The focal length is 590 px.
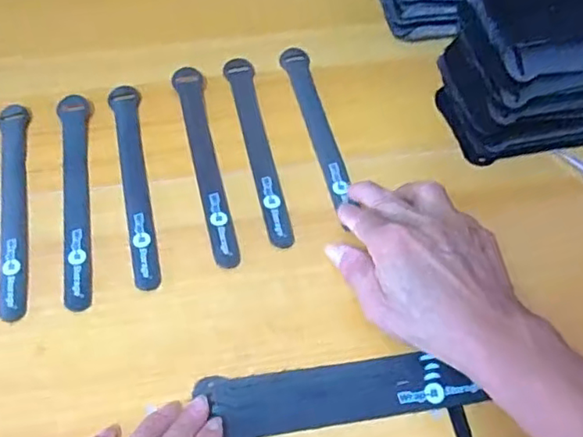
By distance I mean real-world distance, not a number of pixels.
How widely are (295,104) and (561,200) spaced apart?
0.239 m

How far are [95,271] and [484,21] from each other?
13.18 inches

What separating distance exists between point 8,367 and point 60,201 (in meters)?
0.138

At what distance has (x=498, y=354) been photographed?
1.143 feet

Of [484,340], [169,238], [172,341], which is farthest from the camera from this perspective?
[169,238]

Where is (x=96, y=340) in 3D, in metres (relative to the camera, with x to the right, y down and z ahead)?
(-0.135, 0.085, 0.394)

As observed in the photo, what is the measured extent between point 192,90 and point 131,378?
10.32 inches

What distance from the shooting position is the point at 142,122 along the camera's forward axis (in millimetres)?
503

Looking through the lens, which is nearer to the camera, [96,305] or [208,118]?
[96,305]

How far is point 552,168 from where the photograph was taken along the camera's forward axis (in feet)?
1.731

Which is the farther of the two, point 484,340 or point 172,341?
point 172,341

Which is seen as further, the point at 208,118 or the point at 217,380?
the point at 208,118

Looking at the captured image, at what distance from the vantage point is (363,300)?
406 mm

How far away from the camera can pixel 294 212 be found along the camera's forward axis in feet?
1.535

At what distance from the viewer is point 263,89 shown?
1.752ft

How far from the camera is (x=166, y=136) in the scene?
49.7 cm

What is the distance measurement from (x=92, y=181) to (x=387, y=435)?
292 mm

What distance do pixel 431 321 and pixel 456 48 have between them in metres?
0.241

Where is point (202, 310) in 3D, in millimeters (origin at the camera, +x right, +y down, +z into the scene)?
(-63, 65, 413)

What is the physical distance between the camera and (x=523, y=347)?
1.128ft

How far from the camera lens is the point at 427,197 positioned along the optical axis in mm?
433

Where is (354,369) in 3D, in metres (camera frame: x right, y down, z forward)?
(0.043, 0.103, 0.402)

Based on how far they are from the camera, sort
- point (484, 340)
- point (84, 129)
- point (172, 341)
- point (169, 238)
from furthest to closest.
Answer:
1. point (84, 129)
2. point (169, 238)
3. point (172, 341)
4. point (484, 340)
